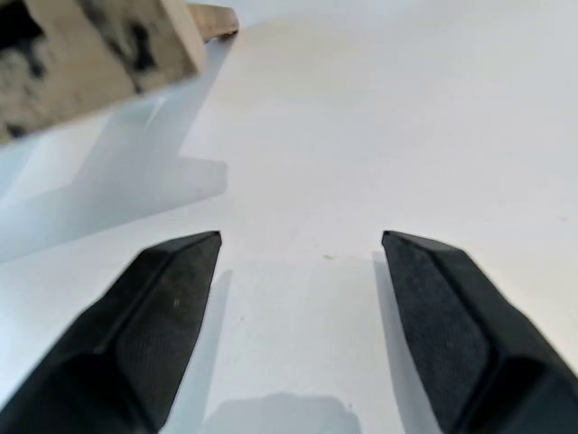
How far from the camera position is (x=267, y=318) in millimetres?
104

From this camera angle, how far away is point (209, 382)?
9.5cm

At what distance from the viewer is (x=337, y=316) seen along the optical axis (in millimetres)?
98

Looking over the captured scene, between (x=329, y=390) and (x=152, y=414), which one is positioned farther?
(x=329, y=390)

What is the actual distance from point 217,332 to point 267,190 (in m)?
0.072

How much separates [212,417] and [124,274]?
0.185 feet

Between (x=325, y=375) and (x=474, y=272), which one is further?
(x=325, y=375)

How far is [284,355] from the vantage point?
9.4 cm

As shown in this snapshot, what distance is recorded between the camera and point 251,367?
3.72 inches

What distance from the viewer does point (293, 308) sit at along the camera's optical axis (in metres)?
0.103

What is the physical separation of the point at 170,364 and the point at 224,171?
0.113 metres

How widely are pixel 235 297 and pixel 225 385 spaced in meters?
0.031

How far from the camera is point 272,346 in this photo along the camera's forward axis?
0.097 metres

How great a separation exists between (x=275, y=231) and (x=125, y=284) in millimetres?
71

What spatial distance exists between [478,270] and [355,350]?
0.046m

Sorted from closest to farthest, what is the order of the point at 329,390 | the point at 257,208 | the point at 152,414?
the point at 152,414 → the point at 329,390 → the point at 257,208

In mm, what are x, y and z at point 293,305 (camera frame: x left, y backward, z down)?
(-1, -104, 28)

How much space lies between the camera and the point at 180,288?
0.072 metres

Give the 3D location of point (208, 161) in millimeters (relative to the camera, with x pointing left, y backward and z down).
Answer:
(51, -167, -42)

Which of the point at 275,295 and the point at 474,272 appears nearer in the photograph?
the point at 474,272

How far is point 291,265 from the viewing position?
0.114 metres

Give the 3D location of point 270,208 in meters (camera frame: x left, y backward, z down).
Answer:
(0.011, -0.134, -0.011)

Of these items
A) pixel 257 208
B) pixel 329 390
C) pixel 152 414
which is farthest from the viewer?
pixel 257 208
